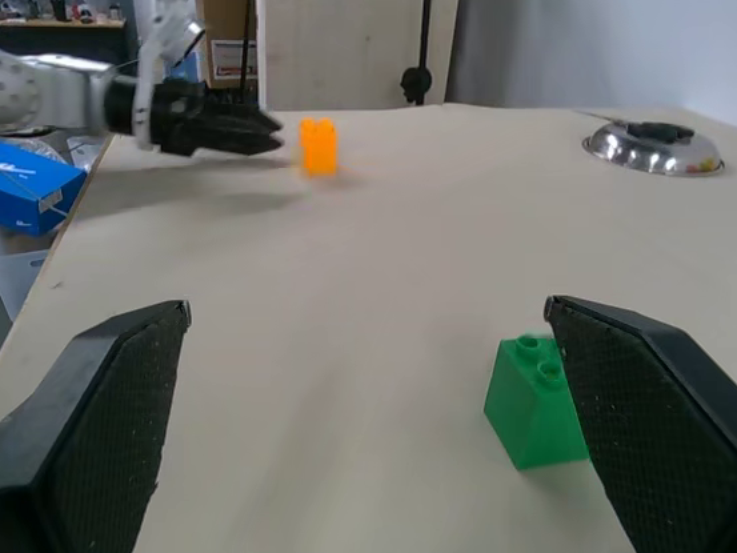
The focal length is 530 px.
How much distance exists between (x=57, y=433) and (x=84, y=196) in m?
0.425

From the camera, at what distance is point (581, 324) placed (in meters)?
0.093

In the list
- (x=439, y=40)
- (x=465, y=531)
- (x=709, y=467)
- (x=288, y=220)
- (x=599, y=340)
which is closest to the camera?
(x=709, y=467)

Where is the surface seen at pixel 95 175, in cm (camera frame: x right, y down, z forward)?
(-24.7, -9.2, 46.3)

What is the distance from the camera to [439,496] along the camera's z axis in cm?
19.5

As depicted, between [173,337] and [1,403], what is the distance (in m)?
0.184

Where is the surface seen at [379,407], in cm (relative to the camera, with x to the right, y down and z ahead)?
(0.5, 5.7, 23.3)

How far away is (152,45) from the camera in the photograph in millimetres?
408

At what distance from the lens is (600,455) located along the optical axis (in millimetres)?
86

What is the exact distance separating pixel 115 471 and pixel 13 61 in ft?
1.427

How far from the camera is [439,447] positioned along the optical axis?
21.6 cm

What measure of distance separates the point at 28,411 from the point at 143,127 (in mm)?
407

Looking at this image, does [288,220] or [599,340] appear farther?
[288,220]

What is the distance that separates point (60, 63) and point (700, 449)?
1.570 ft

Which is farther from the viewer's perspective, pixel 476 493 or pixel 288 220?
pixel 288 220

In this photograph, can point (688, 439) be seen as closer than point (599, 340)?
Yes

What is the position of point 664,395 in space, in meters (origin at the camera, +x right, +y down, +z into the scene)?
(0.039, 0.015, 0.070)

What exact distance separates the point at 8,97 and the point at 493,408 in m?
0.405

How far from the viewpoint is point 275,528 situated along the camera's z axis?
0.179m

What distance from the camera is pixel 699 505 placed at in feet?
0.211

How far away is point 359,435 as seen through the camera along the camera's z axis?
0.715ft

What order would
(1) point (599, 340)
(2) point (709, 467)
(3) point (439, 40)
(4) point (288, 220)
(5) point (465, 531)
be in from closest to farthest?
(2) point (709, 467), (1) point (599, 340), (5) point (465, 531), (4) point (288, 220), (3) point (439, 40)

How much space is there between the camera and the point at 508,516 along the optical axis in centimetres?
18.9
